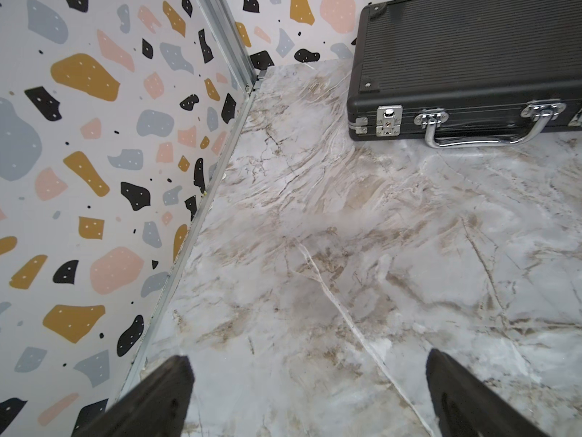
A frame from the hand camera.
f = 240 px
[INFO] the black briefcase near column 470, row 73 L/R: Right.
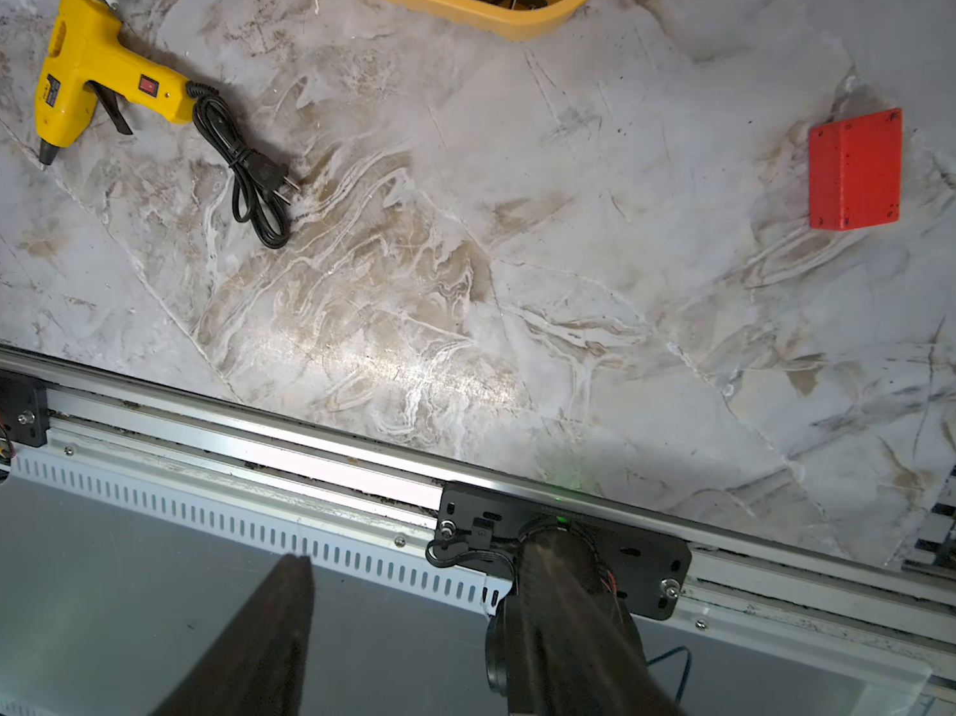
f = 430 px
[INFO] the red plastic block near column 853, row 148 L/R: Right.
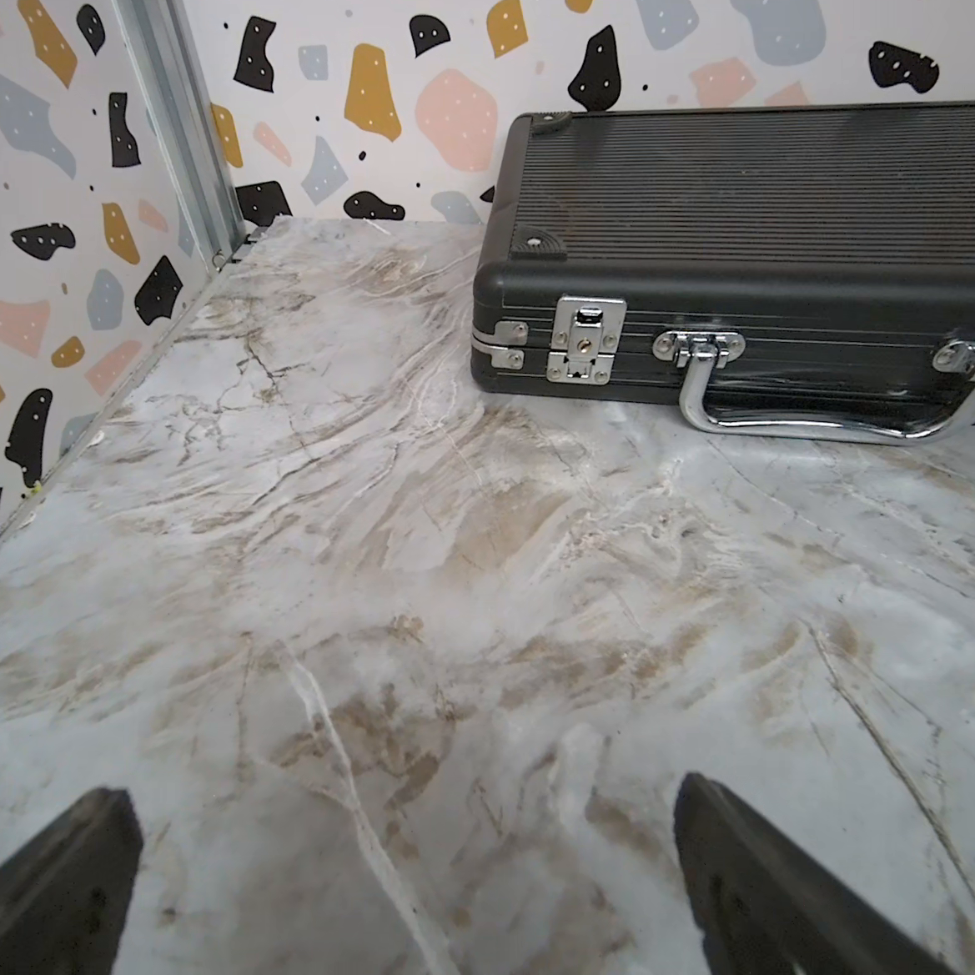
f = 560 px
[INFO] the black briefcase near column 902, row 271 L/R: Right.
